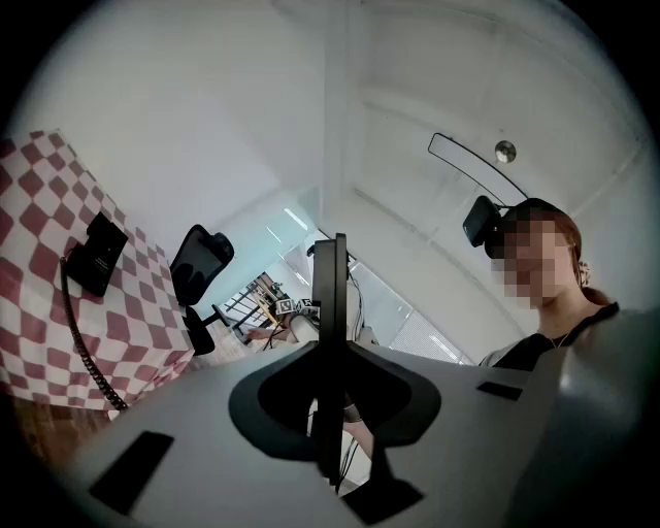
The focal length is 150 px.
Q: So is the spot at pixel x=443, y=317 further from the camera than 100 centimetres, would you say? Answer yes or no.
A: yes
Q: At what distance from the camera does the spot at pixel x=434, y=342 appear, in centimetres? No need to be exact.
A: 222 centimetres
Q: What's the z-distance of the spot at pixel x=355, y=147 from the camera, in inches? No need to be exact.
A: 86 inches
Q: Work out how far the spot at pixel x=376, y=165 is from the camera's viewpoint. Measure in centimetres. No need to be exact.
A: 238 centimetres
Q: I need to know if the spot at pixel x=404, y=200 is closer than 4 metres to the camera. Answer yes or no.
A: yes
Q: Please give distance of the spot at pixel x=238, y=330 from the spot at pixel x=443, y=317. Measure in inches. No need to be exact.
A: 151 inches
